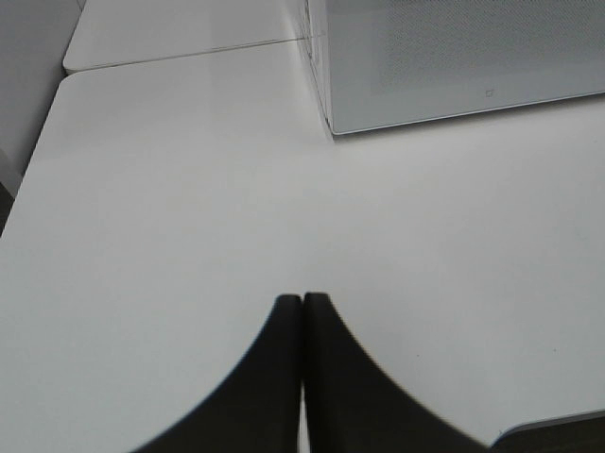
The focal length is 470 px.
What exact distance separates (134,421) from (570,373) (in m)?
0.325

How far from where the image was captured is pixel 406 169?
0.502m

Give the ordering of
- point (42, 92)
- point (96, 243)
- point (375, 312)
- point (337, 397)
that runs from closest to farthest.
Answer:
1. point (337, 397)
2. point (375, 312)
3. point (96, 243)
4. point (42, 92)

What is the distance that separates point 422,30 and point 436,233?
192mm

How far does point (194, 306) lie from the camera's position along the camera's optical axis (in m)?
0.415

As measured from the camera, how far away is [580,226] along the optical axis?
16.89 inches

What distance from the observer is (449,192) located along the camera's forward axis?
47.3 centimetres

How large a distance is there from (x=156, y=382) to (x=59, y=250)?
0.193 metres

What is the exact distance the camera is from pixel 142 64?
0.708 metres

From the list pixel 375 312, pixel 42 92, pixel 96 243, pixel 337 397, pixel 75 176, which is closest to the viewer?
pixel 337 397

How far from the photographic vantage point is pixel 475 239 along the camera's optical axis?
43.2cm

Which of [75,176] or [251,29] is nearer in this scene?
[75,176]

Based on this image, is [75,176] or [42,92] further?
[42,92]

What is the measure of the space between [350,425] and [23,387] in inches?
16.20

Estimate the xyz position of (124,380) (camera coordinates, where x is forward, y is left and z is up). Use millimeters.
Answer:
(376, 141, -140)

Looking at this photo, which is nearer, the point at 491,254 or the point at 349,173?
the point at 491,254

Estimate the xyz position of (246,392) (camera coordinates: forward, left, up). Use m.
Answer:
(0.074, 0.009, -0.030)

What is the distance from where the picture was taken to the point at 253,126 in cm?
58.1

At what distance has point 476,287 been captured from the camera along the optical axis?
1.310 feet

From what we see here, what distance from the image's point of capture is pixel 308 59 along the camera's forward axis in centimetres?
66.5

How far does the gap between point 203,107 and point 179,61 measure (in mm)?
131

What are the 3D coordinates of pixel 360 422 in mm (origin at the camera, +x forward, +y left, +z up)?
(65, -8, -30)

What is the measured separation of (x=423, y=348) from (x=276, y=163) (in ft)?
0.854
